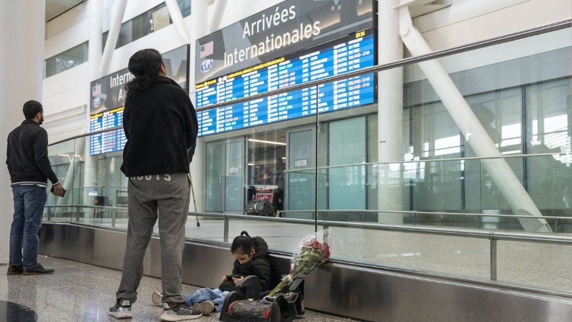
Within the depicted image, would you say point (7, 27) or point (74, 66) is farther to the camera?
point (74, 66)

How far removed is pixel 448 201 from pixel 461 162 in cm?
22

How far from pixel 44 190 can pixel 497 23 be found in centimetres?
642

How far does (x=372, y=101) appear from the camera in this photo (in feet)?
9.24

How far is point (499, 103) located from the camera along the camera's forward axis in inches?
100.0

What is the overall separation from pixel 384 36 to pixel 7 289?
5.92 metres

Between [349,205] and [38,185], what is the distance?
297 centimetres

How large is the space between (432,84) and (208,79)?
8.65 meters

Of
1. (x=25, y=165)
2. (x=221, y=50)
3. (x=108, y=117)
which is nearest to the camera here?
(x=25, y=165)

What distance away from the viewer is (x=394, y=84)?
2.83 m

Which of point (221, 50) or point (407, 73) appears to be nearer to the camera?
point (407, 73)

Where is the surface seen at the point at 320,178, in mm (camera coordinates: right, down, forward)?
(222, 110, 3209)

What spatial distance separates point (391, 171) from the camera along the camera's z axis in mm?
2828

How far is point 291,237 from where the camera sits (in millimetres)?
3348

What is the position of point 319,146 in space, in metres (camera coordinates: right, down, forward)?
(0.21, -0.09, 3.26)

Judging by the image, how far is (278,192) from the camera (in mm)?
3551

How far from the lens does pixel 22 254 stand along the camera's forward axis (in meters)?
4.53

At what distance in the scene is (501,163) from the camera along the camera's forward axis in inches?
99.2

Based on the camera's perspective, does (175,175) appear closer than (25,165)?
Yes

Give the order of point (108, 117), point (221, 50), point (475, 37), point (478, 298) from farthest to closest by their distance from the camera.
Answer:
point (108, 117)
point (221, 50)
point (475, 37)
point (478, 298)

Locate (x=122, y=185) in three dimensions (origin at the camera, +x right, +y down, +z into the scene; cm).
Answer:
(-164, 24, 509)

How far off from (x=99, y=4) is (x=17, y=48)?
11967 millimetres

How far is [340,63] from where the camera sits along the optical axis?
7828mm
